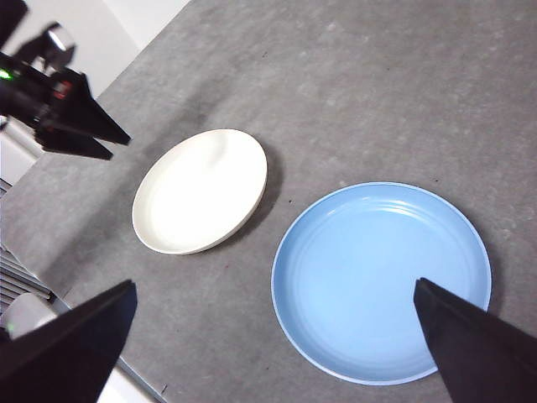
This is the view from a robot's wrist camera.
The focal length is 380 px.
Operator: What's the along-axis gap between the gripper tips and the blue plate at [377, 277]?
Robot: 21.2 cm
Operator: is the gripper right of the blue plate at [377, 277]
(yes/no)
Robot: no
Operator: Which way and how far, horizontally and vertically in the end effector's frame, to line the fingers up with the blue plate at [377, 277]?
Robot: right 9.9 cm and down 13.2 cm
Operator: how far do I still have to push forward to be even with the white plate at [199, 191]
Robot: 39.2 cm
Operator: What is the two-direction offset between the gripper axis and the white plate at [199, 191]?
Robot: left 10.6 cm and down 10.6 cm
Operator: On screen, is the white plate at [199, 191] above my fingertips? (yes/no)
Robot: yes
